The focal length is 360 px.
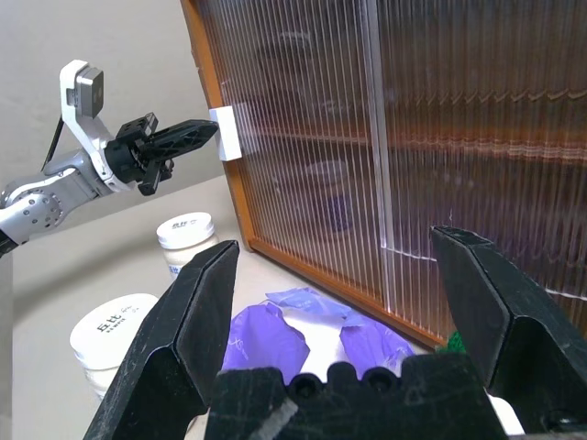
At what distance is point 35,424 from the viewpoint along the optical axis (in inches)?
9.64

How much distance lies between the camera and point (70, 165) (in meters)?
0.355

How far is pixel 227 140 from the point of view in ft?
1.245

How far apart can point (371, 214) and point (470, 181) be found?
7.9cm

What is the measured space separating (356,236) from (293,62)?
0.143m

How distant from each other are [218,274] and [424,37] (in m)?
0.177

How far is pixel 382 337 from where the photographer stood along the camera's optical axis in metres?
0.206

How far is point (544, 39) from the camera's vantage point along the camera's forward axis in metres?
0.155

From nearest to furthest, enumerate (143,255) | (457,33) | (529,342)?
(529,342), (457,33), (143,255)

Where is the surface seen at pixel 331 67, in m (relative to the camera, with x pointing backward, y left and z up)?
(-0.249, -0.028, 0.105)

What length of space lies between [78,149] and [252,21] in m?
0.220

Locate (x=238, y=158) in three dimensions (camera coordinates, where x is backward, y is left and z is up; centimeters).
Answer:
(-39.3, 5.7, 6.7)

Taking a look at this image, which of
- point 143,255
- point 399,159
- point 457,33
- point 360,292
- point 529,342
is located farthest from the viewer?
point 143,255

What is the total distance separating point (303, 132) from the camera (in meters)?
0.299

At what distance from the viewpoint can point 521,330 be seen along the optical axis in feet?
0.216

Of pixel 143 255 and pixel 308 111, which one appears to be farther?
pixel 143 255

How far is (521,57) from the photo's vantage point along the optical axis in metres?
0.164

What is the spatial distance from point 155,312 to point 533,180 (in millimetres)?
182

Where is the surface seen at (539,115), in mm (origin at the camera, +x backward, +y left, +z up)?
(-165, -114, 48)

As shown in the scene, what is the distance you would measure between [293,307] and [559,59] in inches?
7.62

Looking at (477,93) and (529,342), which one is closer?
(529,342)

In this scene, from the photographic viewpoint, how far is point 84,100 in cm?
33.9

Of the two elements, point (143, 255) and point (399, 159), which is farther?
point (143, 255)
